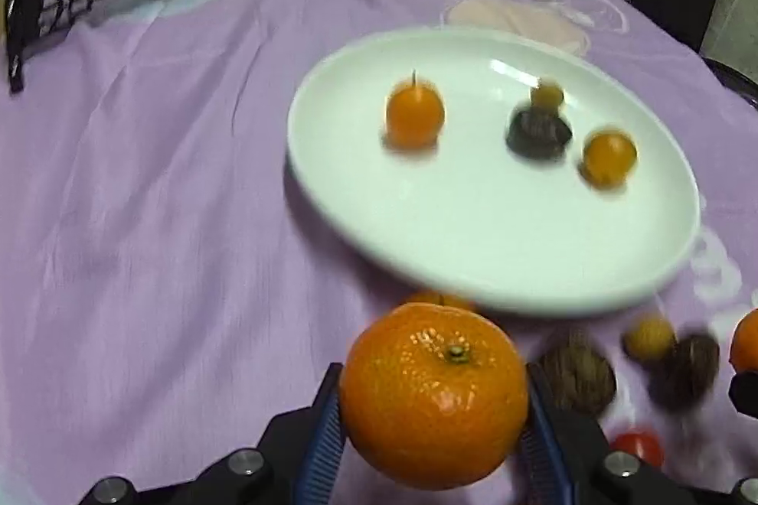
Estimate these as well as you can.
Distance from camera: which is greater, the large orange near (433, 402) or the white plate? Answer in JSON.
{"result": "white plate"}

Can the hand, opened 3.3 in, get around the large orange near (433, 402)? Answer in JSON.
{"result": true}

